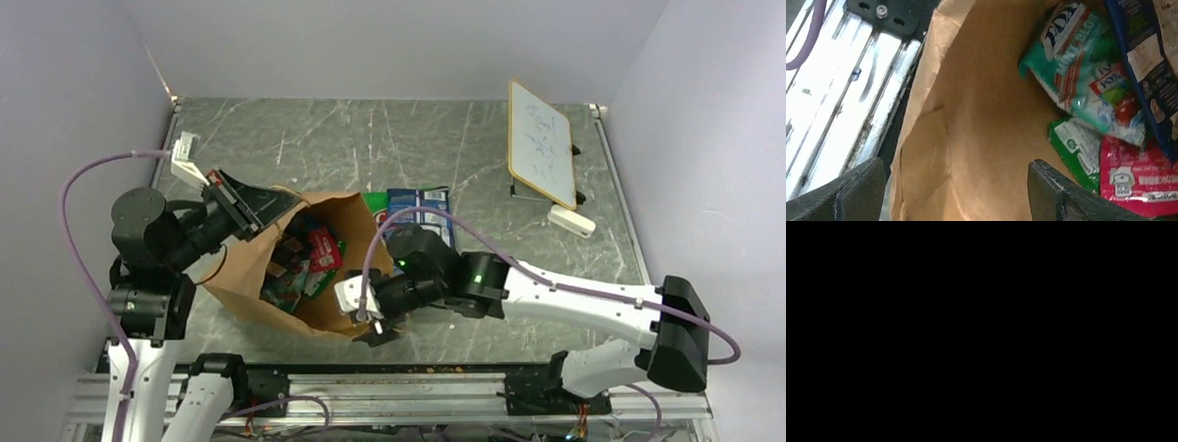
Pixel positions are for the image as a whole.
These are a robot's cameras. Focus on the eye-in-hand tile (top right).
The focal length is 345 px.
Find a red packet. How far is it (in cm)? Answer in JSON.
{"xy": [1151, 177], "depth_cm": 28.4}
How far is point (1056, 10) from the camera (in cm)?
32.1
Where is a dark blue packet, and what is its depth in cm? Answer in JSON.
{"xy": [1155, 38], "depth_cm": 28.2}
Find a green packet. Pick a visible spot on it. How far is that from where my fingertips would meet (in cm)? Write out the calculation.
Where the fingertips would meet: pixel (962, 162), depth ~ 14.9 cm
Green packet: pixel (1076, 146), depth ~ 31.4 cm
Forward = object depth - fingertip depth = 31.4 - 14.9 = 16.5 cm
Right of the fingertips ~ 10.1 cm
Down from the fingertips ~ 0.3 cm
Distance = sqrt(forward**2 + right**2 + down**2) = sqrt(16.5**2 + 10.1**2 + 0.3**2) = 19.3 cm
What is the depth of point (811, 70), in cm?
30.9
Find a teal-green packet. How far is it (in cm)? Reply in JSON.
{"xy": [1076, 65], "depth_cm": 30.5}
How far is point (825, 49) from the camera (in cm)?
31.5
